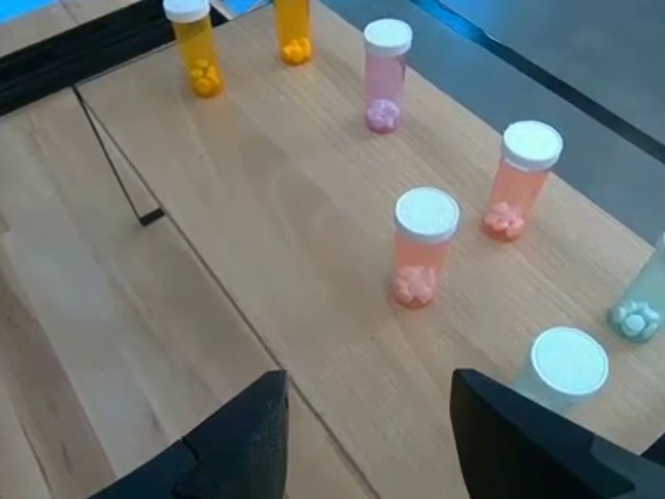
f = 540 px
the pale green bottle at (566, 365) left/right from fingers (m; count right as positive):
0.07
forward distance from the gripper tips along the tool axis to the pale green bottle at (566, 365) (m):
0.07
